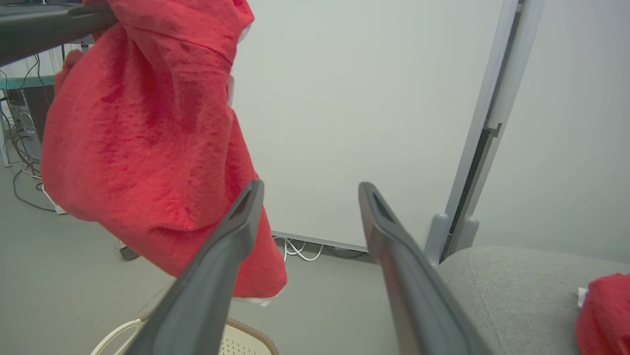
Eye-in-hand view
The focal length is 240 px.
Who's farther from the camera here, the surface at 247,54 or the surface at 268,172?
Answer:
the surface at 268,172
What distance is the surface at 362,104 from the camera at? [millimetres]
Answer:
about 608 mm
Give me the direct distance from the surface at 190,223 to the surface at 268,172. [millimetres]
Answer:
about 612 mm
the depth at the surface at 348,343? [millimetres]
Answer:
about 574 mm
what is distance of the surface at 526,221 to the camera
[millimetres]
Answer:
about 629 mm
